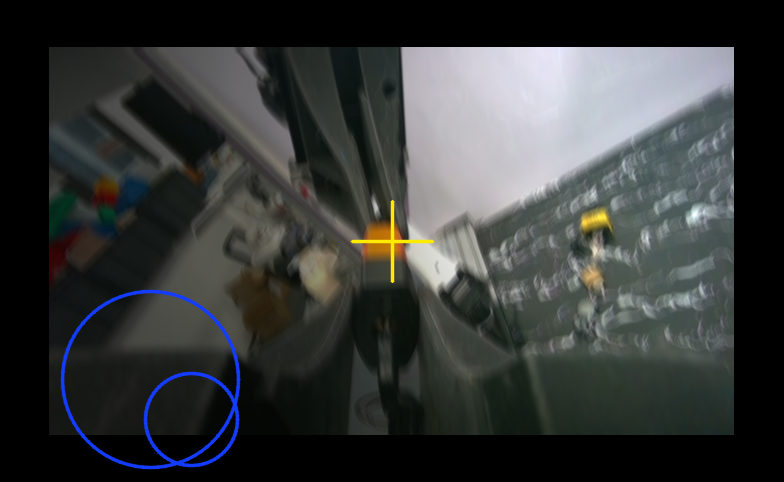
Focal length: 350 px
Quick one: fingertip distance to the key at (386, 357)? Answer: 4.2 centimeters.
